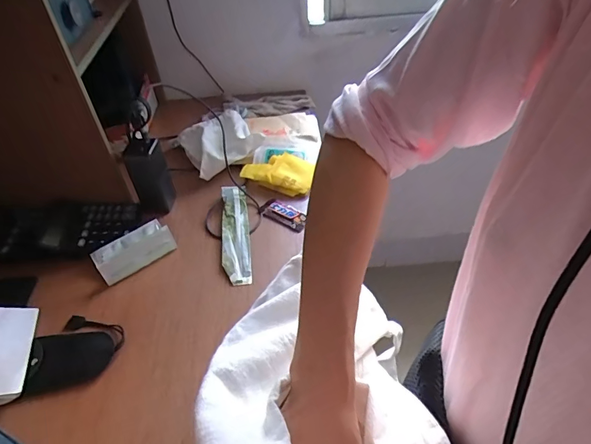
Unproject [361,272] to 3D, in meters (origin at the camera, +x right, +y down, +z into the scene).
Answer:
(0.052, 0.040, 0.320)

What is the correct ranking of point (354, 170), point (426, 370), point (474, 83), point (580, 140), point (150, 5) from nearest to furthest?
point (580, 140), point (474, 83), point (354, 170), point (426, 370), point (150, 5)

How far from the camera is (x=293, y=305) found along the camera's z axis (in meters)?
0.390

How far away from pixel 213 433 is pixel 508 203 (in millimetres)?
226

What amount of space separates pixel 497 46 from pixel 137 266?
556 mm

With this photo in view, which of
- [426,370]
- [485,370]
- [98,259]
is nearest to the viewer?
[485,370]

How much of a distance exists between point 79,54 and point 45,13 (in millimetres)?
219

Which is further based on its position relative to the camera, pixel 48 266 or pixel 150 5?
pixel 48 266

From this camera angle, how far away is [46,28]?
47.1 centimetres

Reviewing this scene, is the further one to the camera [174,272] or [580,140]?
[174,272]

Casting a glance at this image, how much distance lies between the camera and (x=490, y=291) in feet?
0.854

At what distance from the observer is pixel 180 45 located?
2.211 feet

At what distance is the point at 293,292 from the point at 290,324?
0.110 feet

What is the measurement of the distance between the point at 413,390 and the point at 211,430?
0.203m

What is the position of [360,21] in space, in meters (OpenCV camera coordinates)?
(0.148, -0.456, 0.923)

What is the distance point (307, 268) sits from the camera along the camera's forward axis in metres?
0.328

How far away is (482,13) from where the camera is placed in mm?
231

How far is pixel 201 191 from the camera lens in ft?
2.467

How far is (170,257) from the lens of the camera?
645 millimetres

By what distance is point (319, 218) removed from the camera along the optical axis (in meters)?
0.334

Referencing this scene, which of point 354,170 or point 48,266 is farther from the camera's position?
point 48,266

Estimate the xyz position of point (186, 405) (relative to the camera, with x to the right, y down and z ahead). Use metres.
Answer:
(-0.127, 0.214, 0.472)

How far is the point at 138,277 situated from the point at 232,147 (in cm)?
29.4
